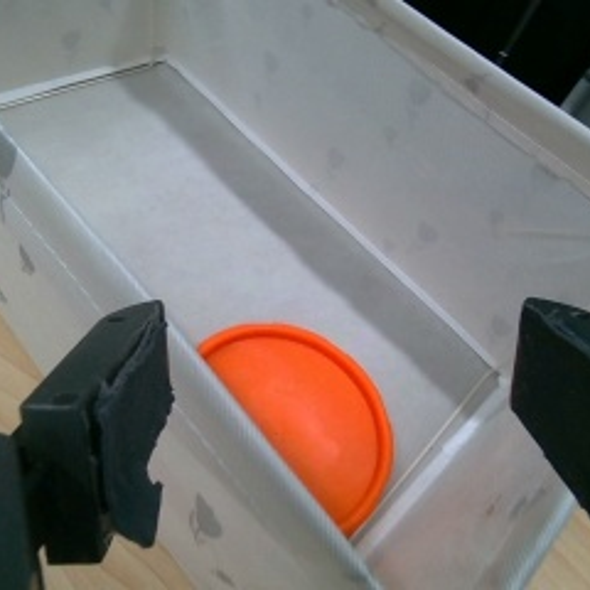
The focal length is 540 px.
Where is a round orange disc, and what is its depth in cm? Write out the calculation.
Location: (306, 411)
Endpoints: (253, 326), (385, 491)
Span in the image = √((385 - 253)² + (491 - 326)²) = 211 px
Real span ≈ 13.7 cm
Depth = focal length · real span / span in the image = 540 · 13.7 / 211 = 35.1 cm
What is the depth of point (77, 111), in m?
0.473
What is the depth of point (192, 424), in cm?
16.4
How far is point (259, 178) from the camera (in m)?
0.481
